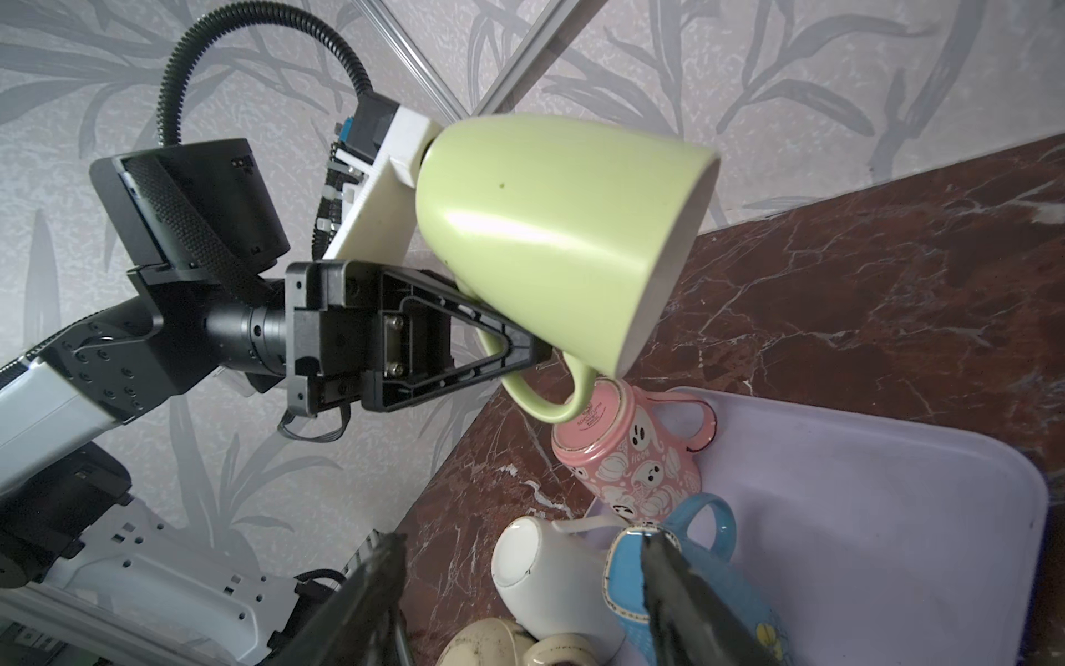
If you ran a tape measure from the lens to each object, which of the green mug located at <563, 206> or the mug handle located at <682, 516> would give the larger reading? The mug handle
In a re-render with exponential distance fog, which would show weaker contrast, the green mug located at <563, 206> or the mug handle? The mug handle
